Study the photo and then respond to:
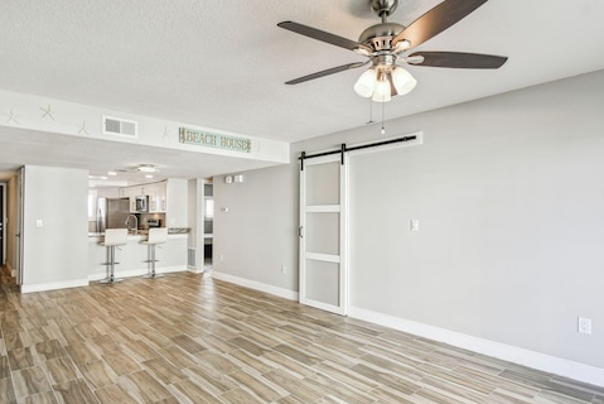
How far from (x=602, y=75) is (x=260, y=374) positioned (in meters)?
3.81

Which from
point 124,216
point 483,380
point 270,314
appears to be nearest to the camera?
point 483,380

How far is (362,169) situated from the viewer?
15.0ft

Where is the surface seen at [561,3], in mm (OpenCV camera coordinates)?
(1465, -1111, 1925)

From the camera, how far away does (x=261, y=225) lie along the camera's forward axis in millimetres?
6288

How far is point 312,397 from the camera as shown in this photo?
255cm

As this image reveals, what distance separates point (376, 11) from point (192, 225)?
7471 mm

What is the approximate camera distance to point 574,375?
8.97 ft

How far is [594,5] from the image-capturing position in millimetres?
1935

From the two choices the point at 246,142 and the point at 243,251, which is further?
the point at 243,251

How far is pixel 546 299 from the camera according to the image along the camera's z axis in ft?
9.62

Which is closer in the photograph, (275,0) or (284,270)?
(275,0)

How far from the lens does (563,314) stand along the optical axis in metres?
2.84

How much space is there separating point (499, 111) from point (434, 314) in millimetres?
2233

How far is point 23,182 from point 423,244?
679 centimetres

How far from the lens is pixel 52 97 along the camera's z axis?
139 inches

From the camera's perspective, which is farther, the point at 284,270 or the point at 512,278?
the point at 284,270

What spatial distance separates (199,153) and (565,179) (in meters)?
4.20

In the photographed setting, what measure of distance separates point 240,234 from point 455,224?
4.32 meters

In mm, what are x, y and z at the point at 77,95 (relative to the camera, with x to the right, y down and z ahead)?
(-2130, -1002, 3457)

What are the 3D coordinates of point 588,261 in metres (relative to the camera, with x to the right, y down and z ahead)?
(2.41, 0.51, 2.74)

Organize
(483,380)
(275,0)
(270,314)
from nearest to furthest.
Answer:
(275,0)
(483,380)
(270,314)

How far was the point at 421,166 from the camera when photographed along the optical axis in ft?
12.9
